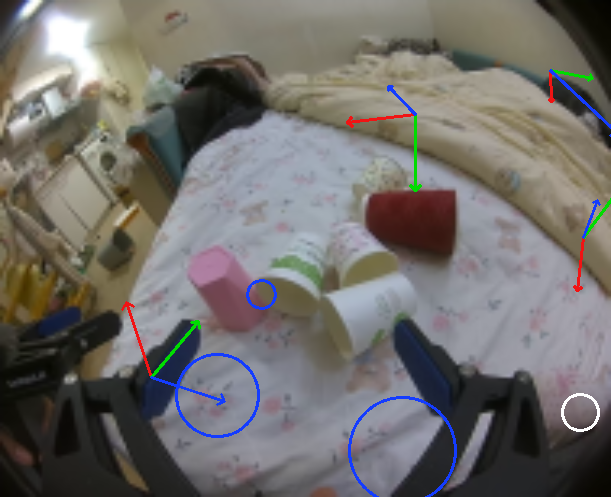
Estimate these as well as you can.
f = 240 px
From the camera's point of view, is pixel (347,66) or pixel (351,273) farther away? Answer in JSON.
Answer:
{"answer": "pixel (347,66)"}
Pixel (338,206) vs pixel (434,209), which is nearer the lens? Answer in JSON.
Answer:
{"answer": "pixel (434,209)"}
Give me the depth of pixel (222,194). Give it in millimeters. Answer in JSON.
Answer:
{"answer_mm": 472}
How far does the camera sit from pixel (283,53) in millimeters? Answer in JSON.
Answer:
{"answer_mm": 1113}
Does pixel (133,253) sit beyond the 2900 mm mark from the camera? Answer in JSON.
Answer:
{"answer": false}
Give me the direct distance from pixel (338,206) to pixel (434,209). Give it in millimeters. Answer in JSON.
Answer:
{"answer_mm": 174}
